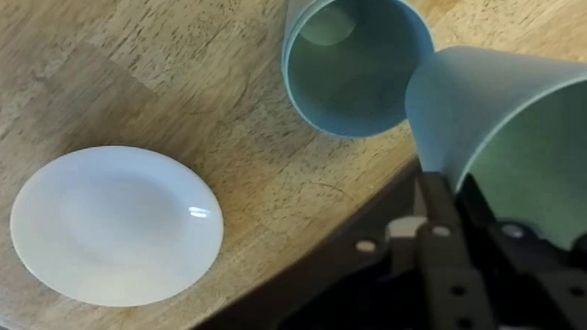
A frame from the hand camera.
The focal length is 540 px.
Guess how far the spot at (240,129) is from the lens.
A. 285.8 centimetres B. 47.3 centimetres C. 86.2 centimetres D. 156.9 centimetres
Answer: B
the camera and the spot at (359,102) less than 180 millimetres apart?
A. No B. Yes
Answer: A
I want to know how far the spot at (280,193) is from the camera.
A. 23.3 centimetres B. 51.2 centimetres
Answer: B
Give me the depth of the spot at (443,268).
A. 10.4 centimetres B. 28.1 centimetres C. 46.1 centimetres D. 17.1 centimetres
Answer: A
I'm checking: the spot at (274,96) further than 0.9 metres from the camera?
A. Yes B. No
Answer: B
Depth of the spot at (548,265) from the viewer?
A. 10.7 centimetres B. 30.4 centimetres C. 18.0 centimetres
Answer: A
